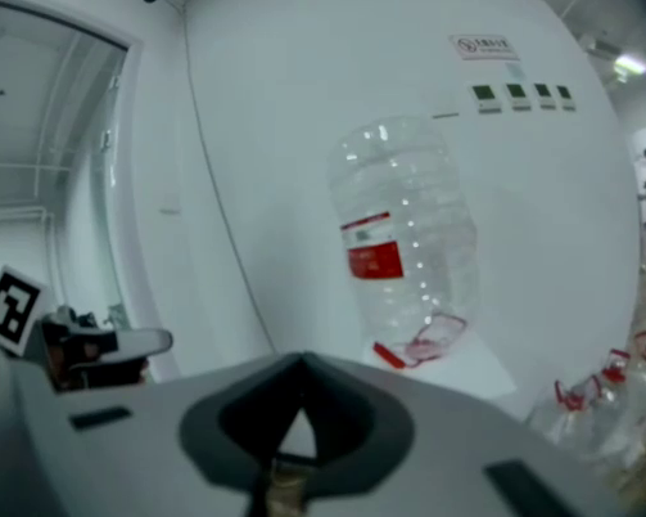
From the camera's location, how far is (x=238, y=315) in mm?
653

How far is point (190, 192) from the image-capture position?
65.1 cm

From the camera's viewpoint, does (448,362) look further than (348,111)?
No

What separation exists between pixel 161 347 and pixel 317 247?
0.449m

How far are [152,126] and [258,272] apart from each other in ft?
2.905

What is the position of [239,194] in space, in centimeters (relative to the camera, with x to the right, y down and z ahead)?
(-27.8, -21.8, 59.9)

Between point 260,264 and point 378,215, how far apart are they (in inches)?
16.88

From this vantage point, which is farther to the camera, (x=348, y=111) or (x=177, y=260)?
(x=177, y=260)

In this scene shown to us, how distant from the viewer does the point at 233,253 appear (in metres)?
0.629

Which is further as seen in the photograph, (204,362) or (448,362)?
(204,362)

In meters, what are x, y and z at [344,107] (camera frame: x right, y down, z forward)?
(0.074, -0.441, 0.490)

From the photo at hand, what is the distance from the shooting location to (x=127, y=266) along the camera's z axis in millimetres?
475

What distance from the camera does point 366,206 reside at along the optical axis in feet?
1.021

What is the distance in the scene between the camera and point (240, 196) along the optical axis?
59.8cm

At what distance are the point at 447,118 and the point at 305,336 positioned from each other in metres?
0.774

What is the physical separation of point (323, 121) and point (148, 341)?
0.643 meters

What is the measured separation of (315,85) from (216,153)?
0.421 meters

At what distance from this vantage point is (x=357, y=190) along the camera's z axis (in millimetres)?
318

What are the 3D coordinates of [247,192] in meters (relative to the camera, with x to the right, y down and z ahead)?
(-0.247, -0.221, 0.591)

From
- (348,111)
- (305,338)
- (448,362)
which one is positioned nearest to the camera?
(448,362)

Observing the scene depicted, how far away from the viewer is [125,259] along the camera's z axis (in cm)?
46.9

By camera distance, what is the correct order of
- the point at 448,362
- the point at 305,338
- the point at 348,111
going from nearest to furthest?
the point at 448,362 → the point at 348,111 → the point at 305,338

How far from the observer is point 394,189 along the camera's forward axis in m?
0.311
